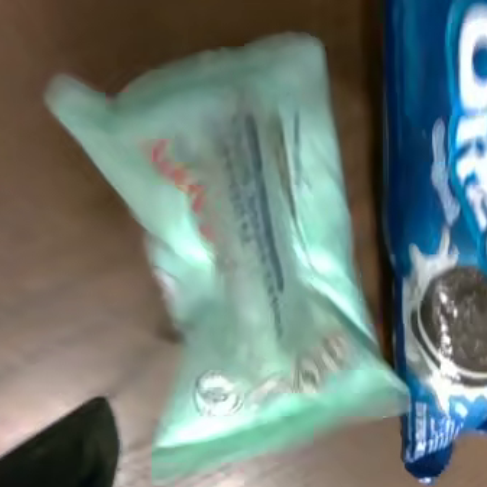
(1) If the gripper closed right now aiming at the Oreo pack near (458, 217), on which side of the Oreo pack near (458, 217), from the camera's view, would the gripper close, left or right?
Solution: left
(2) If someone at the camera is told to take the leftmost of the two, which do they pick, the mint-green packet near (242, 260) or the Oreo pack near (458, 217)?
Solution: the mint-green packet
